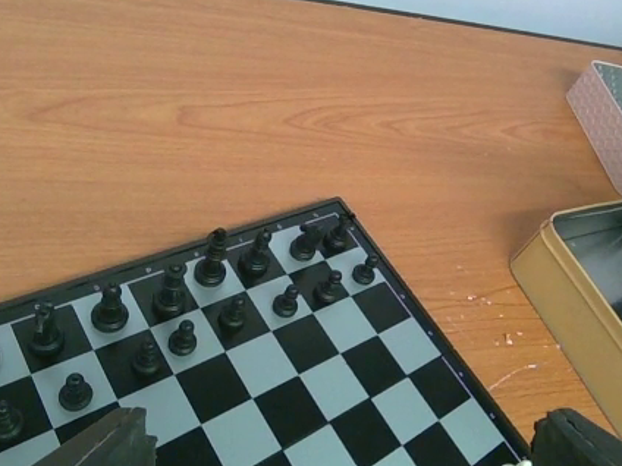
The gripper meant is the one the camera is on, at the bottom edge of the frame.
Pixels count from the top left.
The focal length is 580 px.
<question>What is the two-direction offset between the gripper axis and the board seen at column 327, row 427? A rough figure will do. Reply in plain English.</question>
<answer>To center the board seen at column 327, row 427 on the tool axis, the gripper moves 1 cm left and 16 cm down.</answer>
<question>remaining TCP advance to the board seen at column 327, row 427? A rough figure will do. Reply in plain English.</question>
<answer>In the pointing direction, the distance still to close between the jaws and the board is 17 cm.</answer>
